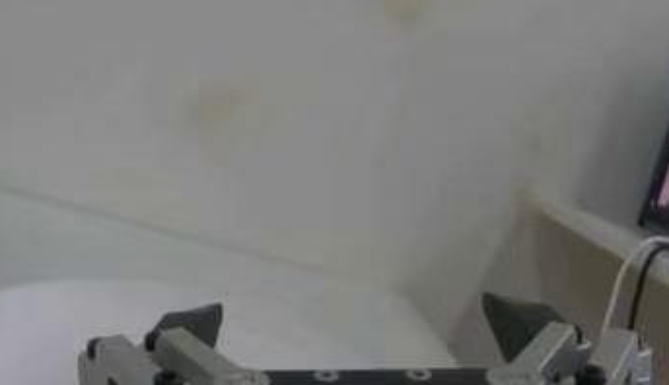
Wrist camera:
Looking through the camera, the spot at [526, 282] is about 0.804m away.
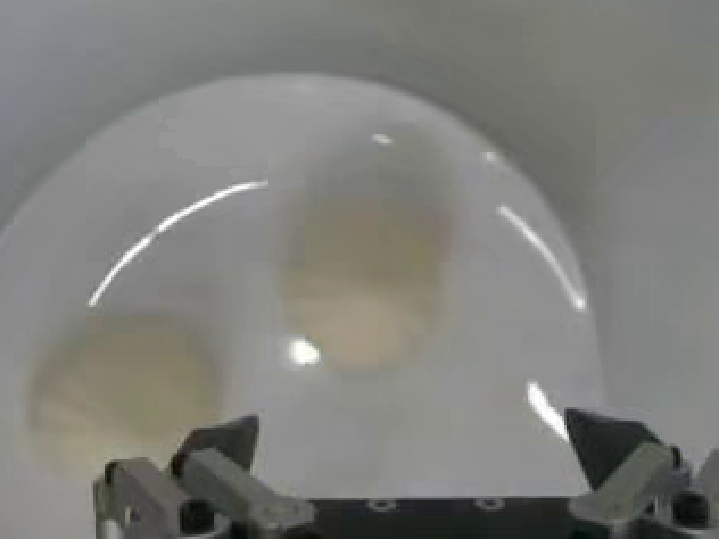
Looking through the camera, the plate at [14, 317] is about 0.336m away.
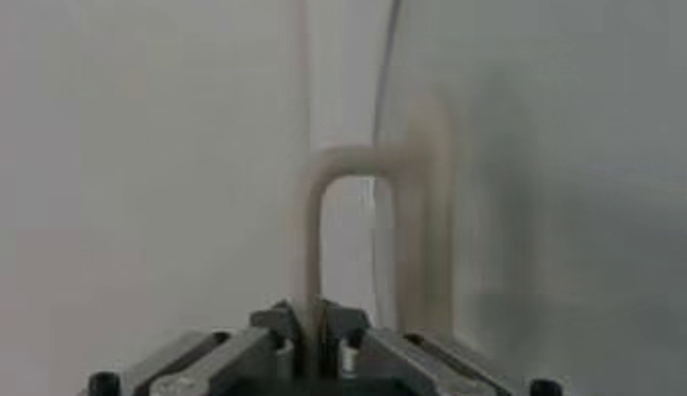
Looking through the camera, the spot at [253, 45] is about 0.537m away.
